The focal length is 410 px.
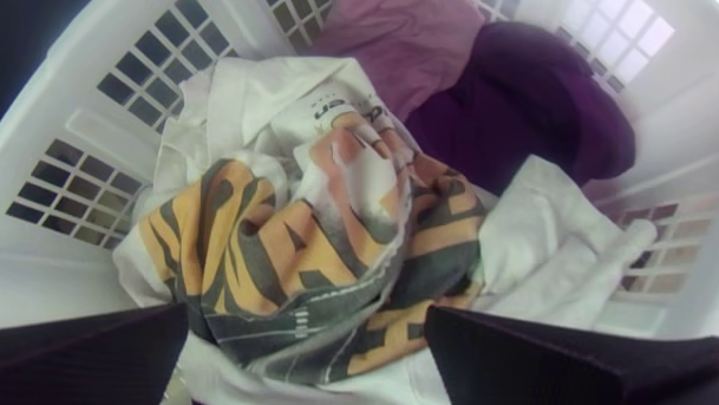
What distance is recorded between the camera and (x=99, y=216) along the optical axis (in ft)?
1.035

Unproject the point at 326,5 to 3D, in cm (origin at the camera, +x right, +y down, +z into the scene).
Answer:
(-2.8, -19.3, 36.5)

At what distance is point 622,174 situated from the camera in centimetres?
31.0

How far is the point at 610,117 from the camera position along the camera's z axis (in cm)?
27.3

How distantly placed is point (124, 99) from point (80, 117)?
0.125ft

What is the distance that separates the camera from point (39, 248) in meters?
0.271

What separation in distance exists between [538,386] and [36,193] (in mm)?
336

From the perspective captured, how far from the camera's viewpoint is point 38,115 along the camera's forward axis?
0.690 feet

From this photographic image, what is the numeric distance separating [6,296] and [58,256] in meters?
0.067

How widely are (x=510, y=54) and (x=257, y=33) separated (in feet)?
0.719

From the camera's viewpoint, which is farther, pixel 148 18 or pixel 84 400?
pixel 148 18

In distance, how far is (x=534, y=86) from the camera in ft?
0.981

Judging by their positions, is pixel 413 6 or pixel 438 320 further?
pixel 413 6

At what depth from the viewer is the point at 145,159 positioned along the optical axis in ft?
1.067

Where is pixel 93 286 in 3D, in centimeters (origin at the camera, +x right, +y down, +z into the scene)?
(-25.8, 8.3, 33.2)

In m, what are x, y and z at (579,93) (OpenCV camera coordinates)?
(0.171, -0.082, 0.273)

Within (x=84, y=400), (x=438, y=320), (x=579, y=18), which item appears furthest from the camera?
(x=579, y=18)

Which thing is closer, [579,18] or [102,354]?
[102,354]

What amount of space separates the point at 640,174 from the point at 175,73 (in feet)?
1.321

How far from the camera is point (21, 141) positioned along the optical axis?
209mm

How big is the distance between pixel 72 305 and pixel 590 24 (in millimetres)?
514

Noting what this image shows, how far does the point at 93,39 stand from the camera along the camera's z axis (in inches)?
8.37

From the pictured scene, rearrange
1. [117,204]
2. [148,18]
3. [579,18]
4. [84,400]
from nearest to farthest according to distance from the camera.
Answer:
[84,400], [148,18], [579,18], [117,204]
